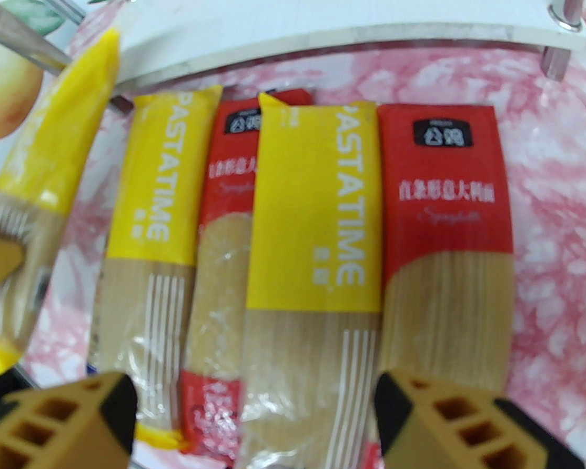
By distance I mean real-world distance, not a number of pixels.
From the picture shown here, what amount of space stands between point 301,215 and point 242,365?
0.099 m

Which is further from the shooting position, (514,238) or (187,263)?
(187,263)

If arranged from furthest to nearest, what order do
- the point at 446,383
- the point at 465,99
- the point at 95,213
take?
the point at 95,213, the point at 465,99, the point at 446,383

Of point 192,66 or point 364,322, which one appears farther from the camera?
point 192,66

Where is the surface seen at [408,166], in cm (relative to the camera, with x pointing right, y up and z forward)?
(7.1, 4.1, 20.2)

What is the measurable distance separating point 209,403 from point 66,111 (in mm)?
245

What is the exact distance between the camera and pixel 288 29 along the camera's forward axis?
221 millimetres

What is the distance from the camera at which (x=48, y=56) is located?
0.250 m

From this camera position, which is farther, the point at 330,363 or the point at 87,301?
the point at 87,301

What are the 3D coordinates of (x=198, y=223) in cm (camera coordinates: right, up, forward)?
(-7.0, 0.8, 25.6)

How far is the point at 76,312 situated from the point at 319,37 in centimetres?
35.1

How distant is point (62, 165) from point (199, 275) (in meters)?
0.140

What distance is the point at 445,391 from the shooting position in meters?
0.075

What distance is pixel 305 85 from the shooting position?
28.3cm

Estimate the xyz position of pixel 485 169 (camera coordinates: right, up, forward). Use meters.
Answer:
(0.120, 0.038, 0.188)

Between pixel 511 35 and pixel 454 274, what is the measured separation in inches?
6.50

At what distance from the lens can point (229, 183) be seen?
245mm

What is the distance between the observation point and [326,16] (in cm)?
21.3

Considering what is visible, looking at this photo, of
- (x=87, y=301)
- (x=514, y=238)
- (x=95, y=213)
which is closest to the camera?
(x=514, y=238)

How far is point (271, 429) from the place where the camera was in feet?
0.595

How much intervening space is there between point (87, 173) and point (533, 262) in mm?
457

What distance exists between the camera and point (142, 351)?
22.3 cm

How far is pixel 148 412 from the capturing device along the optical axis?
0.709 feet
